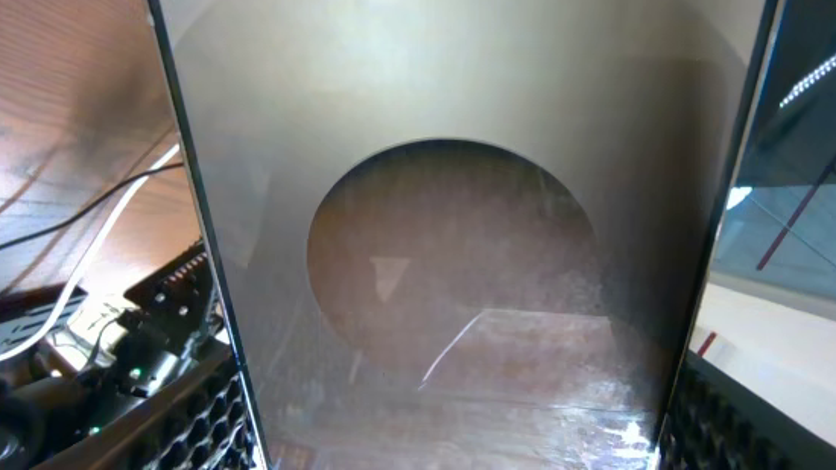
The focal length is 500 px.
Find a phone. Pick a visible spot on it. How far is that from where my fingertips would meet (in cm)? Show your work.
Where the fingertips would meet: pixel (465, 371), depth ≈ 9.5 cm
Phone: pixel (464, 88), depth ≈ 6.6 cm
Forward = object depth − fingertip depth = 6.6 − 9.5 = -2.9 cm
Right of the fingertips ≈ 0.0 cm
Down from the fingertips ≈ -4.8 cm
Distance = √(forward² + right² + down²) = √((-2.9)² + 0.0² + (-4.8)²) = 5.6 cm
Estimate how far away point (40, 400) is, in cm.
41.6
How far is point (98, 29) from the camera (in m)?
0.394
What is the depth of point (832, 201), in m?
2.297
